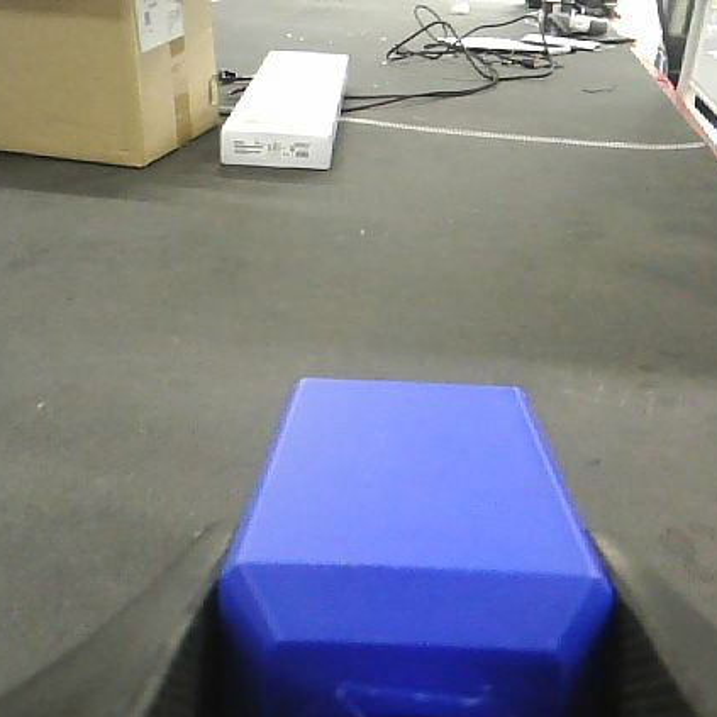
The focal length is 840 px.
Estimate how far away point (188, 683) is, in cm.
9.0
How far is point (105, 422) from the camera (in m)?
0.566
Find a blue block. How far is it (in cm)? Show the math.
Pixel: (417, 585)
Edges: (221, 596), (612, 596)
Apparent span = 612 - 221 = 391 px
Physical span ≈ 4.6 cm
Depth = focal length × physical span / apparent span = 840 × 4.6 / 391 = 9.9 cm
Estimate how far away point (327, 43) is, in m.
2.004
